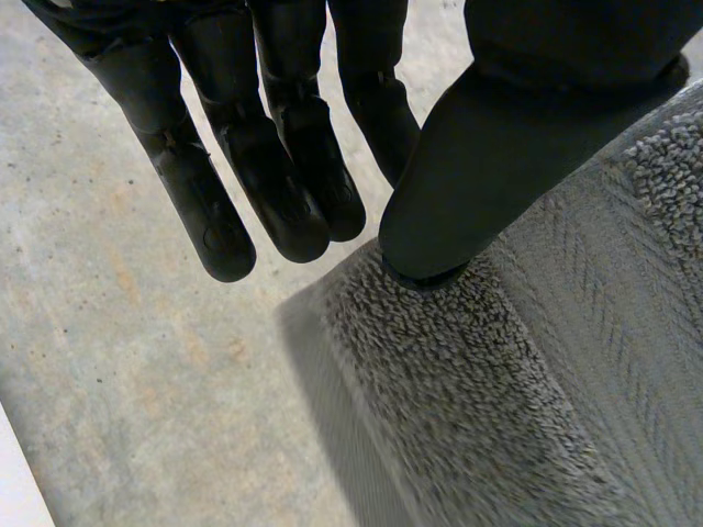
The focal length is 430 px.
Question: the depth at the spot at (325,500), in inches? Reply in plain English.
Answer: The camera is 25.9 inches from the spot at (325,500).

Question: Let me know the depth of the spot at (62,104). Answer in inches. Reply in plain English.
Answer: The spot at (62,104) sits about 28.9 inches away.

Question: Can you tell how far the spot at (80,328) is from the camera, in inches? Reply in plain English.
Answer: Looks like 25.9 inches.

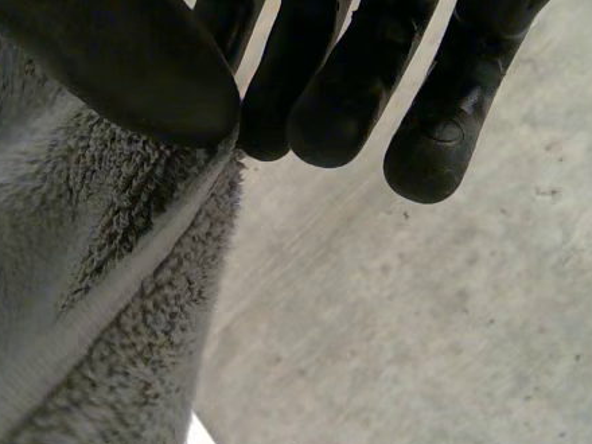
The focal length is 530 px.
Question: the depth at the spot at (405,354), in inches? Reply in plain English.
Answer: The camera is 28.4 inches from the spot at (405,354).

Question: Let me know the depth of the spot at (567,24). Answer in inches. Reply in plain English.
Answer: The spot at (567,24) sits about 28.4 inches away.

Question: Can you tell how far the spot at (437,267) is from the camera, in inches? Reply in plain English.
Answer: Looks like 28.6 inches.

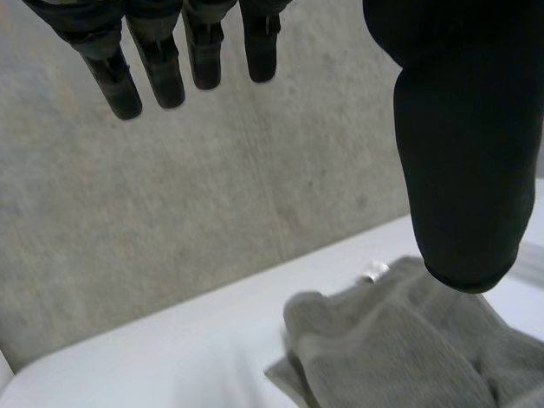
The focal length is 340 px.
Question: the depth at the label at (372,272), in inches? Reply in plain English.
Answer: The camera is 24.2 inches from the label at (372,272).

Question: Let me know the depth of the spot at (80,384). Answer in inches. Reply in plain English.
Answer: The spot at (80,384) sits about 21.1 inches away.

Question: Can you tell how far the spot at (152,388) is from the camera, in inches? Reply in plain English.
Answer: Looks like 19.1 inches.

